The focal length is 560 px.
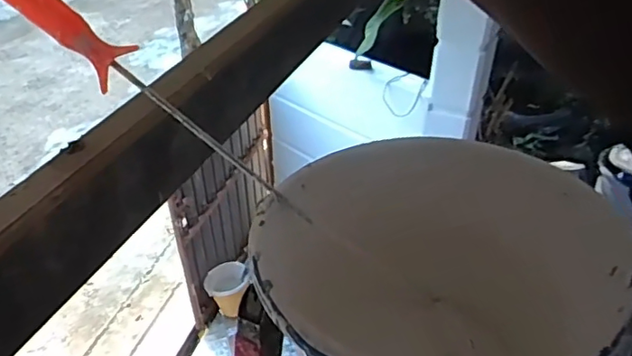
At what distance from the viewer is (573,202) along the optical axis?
53.0 cm

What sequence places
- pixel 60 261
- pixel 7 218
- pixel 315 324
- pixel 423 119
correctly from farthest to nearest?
1. pixel 423 119
2. pixel 315 324
3. pixel 60 261
4. pixel 7 218

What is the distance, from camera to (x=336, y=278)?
1.978 feet

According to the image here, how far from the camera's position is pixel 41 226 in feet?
1.524

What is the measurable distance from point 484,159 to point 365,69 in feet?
6.590

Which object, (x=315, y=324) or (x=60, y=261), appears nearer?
(x=60, y=261)

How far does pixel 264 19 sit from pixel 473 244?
37.9cm

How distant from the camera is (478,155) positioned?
562 millimetres

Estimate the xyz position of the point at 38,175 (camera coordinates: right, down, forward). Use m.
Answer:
(-0.259, -0.004, 0.495)

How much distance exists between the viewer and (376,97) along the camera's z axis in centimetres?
256.5

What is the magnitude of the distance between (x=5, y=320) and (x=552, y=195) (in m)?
0.494

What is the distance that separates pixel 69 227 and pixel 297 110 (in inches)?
98.88

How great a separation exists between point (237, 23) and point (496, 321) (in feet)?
1.579

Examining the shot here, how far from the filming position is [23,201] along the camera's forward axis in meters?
0.465

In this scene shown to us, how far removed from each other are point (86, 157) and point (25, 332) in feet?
0.564

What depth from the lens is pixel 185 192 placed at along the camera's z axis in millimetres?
2727

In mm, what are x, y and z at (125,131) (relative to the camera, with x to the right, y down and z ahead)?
(-190, -47, 542)

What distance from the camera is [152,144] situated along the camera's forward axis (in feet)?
1.926

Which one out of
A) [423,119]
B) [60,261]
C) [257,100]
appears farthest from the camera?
[423,119]

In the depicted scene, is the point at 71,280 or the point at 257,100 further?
the point at 257,100

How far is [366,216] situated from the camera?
0.595 m

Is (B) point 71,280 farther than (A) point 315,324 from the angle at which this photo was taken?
No

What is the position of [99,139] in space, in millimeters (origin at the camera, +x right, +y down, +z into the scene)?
(-213, -39, 533)
